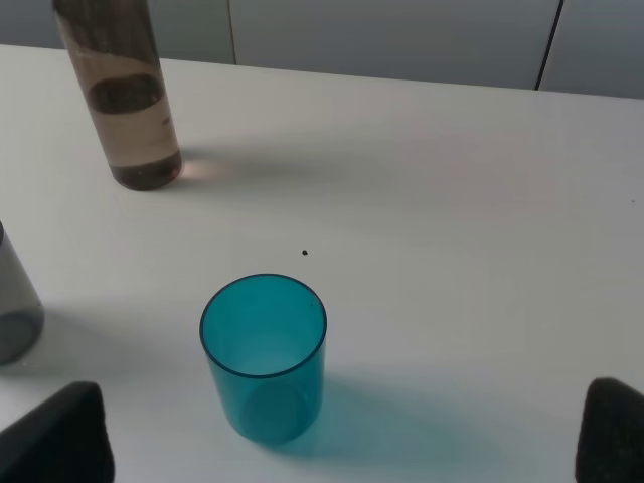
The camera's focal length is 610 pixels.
The remaining forward travel before the fingers are even with the teal cup at <266, 356> is 25.2 cm.
For alignment with the teal cup at <266, 356>, the direction of travel is left.
